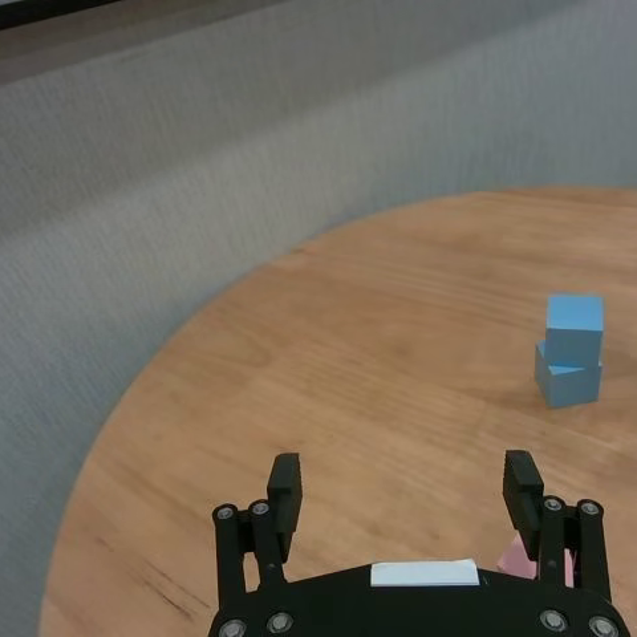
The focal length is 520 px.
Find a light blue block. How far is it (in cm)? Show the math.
Position in the image: (575, 317)
Edge pixels: (574, 296), (574, 366)
Apparent size = 366 - 296 = 70 px
Real size ≈ 4.1 cm
Distance = focal length * real size / apparent size = 520 * 4.1 / 70 = 30.5 cm
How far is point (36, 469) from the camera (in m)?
0.444
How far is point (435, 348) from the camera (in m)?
0.381
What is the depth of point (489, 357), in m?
0.364
